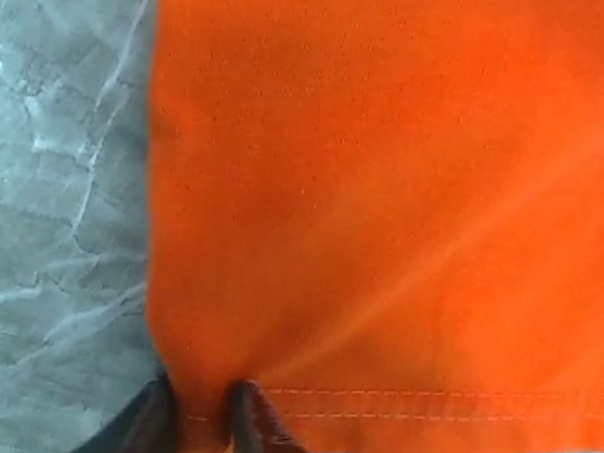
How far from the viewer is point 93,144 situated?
120mm

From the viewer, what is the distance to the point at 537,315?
0.499 feet

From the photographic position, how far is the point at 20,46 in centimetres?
11.1

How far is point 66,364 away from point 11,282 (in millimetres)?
22

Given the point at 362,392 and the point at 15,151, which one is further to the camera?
the point at 362,392

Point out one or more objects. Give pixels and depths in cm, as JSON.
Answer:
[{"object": "orange cloth", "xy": [468, 142], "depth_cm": 13.0}]

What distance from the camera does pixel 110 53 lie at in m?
0.114

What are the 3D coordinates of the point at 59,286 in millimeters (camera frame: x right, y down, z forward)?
(-46, 11, 131)

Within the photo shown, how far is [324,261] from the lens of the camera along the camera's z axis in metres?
0.136

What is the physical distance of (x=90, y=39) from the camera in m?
0.113

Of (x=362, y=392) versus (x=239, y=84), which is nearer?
(x=239, y=84)

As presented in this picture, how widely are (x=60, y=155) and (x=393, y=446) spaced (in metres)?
0.097

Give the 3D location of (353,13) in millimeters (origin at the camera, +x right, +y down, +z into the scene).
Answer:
(8, -33, 118)

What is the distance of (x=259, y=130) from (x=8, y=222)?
1.86 inches

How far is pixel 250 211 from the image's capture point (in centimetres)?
13.0

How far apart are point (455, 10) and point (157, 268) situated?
0.220 feet

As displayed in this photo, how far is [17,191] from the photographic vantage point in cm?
12.1
